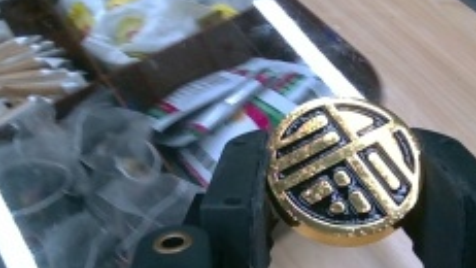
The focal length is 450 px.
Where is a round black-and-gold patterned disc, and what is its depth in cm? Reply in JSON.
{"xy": [345, 168], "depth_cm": 9.1}
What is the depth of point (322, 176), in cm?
9.1
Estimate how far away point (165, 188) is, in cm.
22.0
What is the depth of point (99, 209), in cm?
21.7
